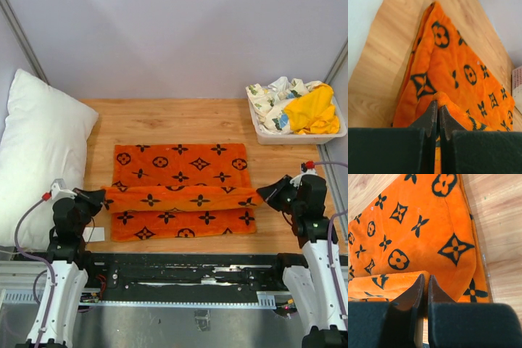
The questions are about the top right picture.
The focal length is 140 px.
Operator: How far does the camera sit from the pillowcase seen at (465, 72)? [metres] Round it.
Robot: Roughly 0.37 metres.
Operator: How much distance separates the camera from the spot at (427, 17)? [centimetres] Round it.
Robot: Looks like 30 centimetres.
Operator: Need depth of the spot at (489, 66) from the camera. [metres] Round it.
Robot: Looks like 0.54 metres.
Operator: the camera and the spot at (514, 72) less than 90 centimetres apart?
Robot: yes
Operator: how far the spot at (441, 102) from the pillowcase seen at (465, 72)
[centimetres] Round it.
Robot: Looks like 25 centimetres.
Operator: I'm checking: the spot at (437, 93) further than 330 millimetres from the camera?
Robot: no
